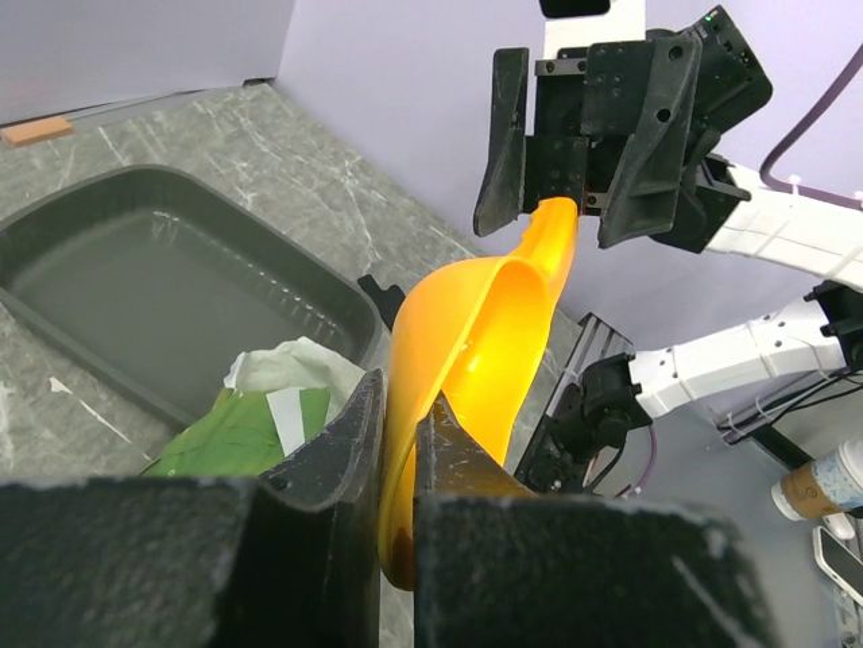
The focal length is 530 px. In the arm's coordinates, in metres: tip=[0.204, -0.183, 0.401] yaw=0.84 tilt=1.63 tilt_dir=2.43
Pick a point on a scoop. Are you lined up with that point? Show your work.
Scoop: at (492, 357)
Going straight down, the gripper lands at: (408, 390)
Gap right in the picture ≈ 0.039 m
Gap up in the picture ≈ 0.038 m
Picture right, in the arm's axes = (cos(yaw), sin(yaw)) = (cos(0.84), sin(0.84)) = (0.667, 0.745)
Picture up, in the arm's axes = (-sin(yaw), cos(yaw)) = (-0.745, 0.667)
Move = gap right · picture right + gap up · picture up = 0.039 · (0.667, 0.745) + 0.038 · (-0.745, 0.667) = (-0.002, 0.054) m
Target = tip + move = (0.204, -0.183) + (-0.002, 0.054) = (0.202, -0.129) m
Distance to move = √((-0.002)² + 0.054²) = 0.054 m
Lined up (within 0.02 m)? 0.054 ≥ 0.02, so no
